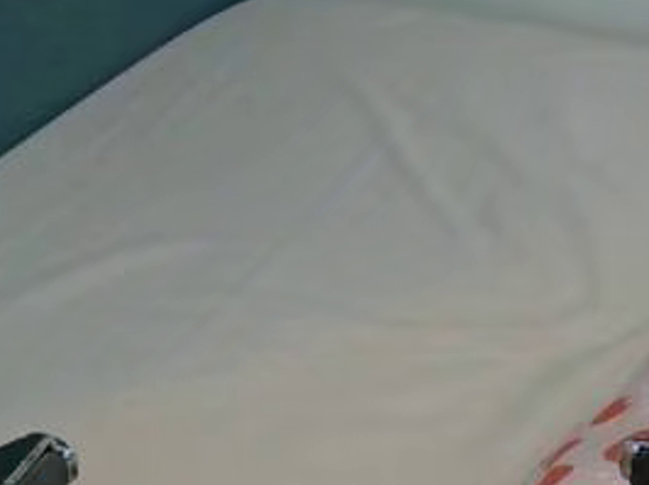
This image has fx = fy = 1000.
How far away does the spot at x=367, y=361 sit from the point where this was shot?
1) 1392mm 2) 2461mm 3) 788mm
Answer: 3) 788mm
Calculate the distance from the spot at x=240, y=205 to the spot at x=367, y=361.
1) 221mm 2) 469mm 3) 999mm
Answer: 1) 221mm
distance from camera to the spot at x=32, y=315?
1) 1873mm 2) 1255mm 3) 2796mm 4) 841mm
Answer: 4) 841mm
